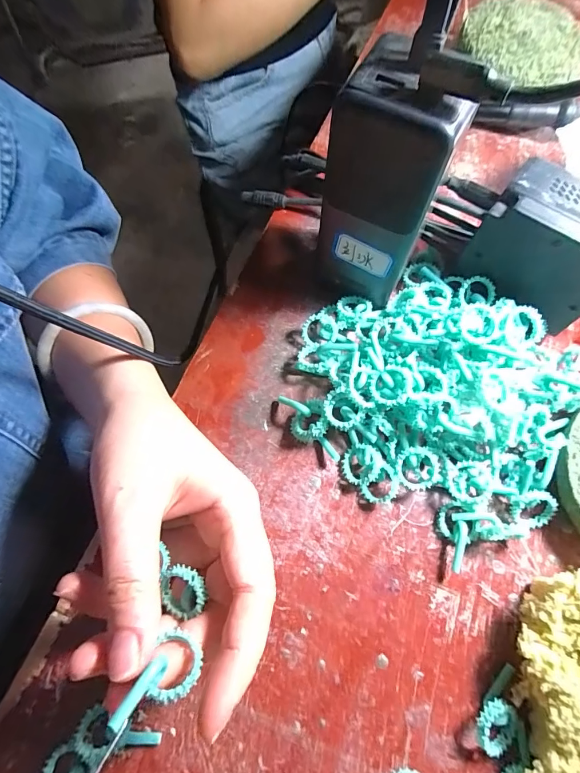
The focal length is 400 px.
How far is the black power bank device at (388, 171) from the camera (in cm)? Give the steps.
Opposite edges: (418, 73), (324, 278)
Real size ~ 12.3 cm
Size in the image = sqrt((418 - 324)**2 + (278 - 73)**2) = 226 px
Distance = focal length * real size / size in the image = 400 * 12.3 / 226 = 21.8 cm
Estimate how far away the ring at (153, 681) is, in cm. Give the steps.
Opposite edges: (179, 627), (115, 735)
Real size ~ 4.5 cm
Size in the image = sqrt((179 - 115)**2 + (735 - 627)**2) = 126 px
Distance = focal length * real size / size in the image = 400 * 4.5 / 126 = 14.3 cm
